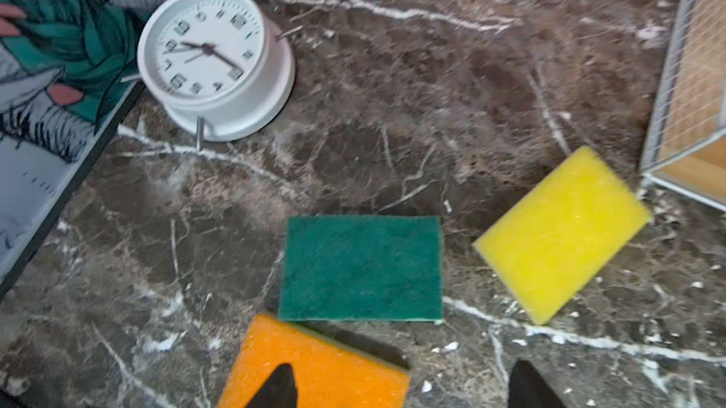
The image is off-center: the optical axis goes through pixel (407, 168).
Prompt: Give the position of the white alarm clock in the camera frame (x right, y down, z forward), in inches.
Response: -5.6, -2.9, 12.0

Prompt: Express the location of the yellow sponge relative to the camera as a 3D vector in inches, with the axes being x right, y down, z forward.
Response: 4.7, 2.0, 11.1

